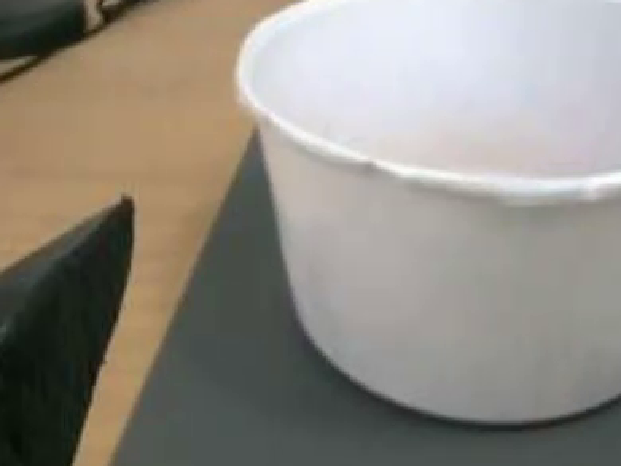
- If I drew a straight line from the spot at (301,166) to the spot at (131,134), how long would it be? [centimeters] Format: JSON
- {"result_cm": 29.3}
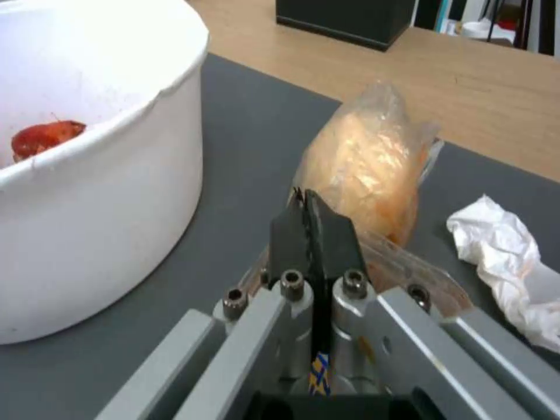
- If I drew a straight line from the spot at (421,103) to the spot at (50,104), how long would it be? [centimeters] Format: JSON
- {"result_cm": 37.5}
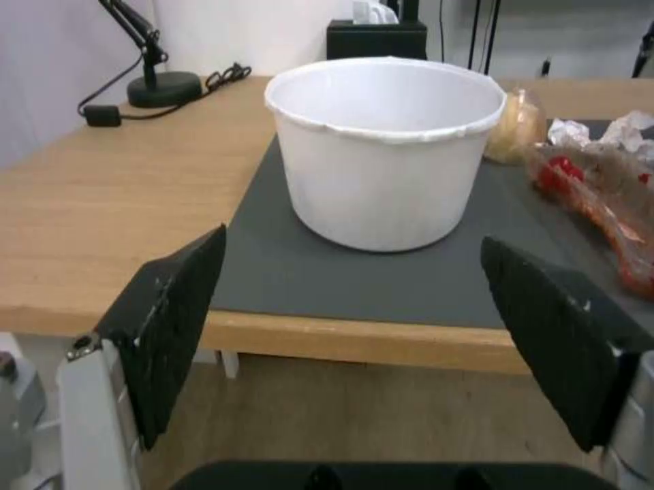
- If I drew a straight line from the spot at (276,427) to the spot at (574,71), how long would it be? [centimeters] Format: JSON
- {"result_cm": 321.7}
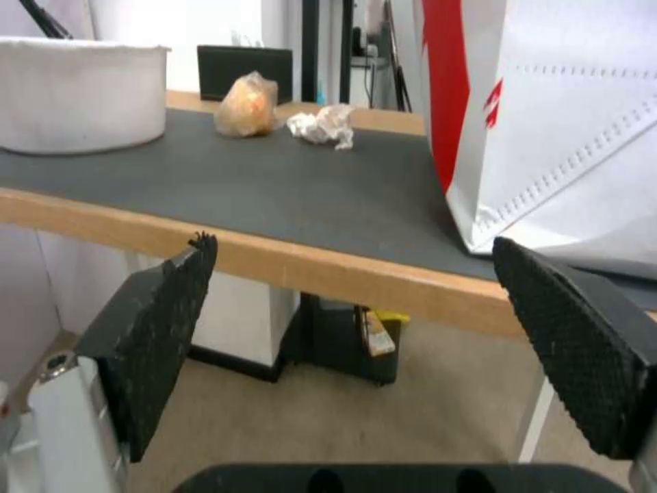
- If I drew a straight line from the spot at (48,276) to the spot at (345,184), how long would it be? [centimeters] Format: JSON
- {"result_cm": 147.5}
